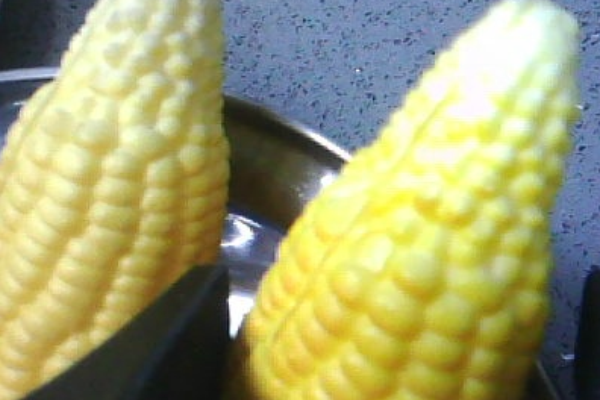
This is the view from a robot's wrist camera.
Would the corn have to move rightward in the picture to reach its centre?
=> Yes.
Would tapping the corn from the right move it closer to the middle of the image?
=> No.
